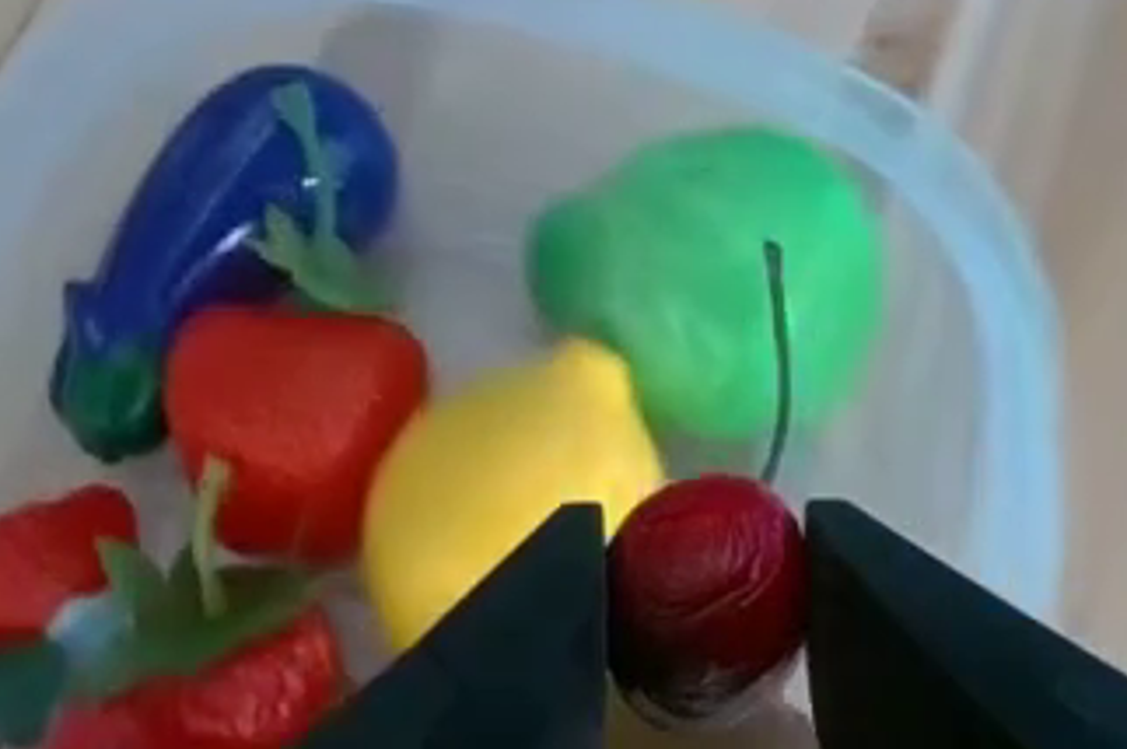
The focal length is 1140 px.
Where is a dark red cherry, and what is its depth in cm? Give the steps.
Position in the image: (708, 586)
Edges: (708, 474), (708, 719)
Apparent size = 719 - 474 = 245 px
Actual size ≈ 2.1 cm
Depth = focal length × actual size / apparent size = 1140 × 2.1 / 245 = 9.8 cm
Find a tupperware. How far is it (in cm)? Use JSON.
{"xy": [960, 355], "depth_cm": 21.2}
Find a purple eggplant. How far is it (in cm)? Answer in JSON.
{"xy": [218, 232], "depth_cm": 17.0}
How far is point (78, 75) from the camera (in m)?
0.22
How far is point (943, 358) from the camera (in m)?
0.21
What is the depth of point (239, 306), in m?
0.17
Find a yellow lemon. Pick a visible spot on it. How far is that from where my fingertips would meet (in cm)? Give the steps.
Where the fingertips would meet: pixel (720, 555), depth ≈ 10.9 cm
Yellow lemon: pixel (495, 502), depth ≈ 15.2 cm
Forward = object depth - fingertip depth = 15.2 - 10.9 = 4.3 cm
Right of the fingertips ≈ -2.6 cm
Down from the fingertips ≈ 0.0 cm
Total distance = √(forward² + right² + down²) = √(4.3² + (-2.6)² + 0.0²) = 5.0 cm
